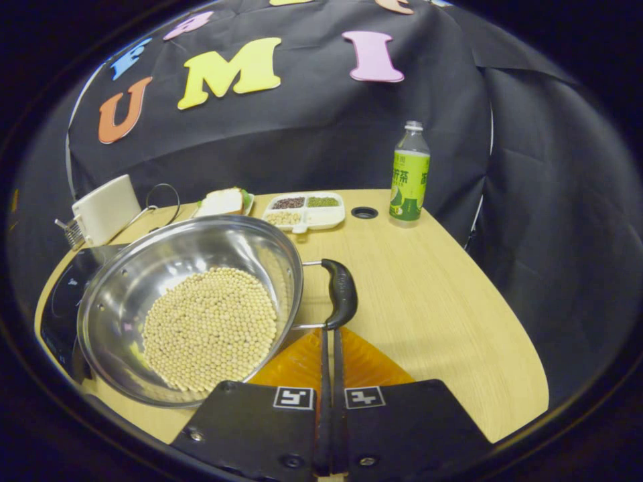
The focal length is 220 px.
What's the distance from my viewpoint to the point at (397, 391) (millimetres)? 59
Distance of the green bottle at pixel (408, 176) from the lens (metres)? 0.315
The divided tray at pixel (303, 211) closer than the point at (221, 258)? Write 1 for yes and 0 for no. 0
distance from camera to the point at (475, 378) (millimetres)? 123
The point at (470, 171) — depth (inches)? 23.8
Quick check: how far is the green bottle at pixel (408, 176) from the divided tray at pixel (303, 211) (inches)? 8.4
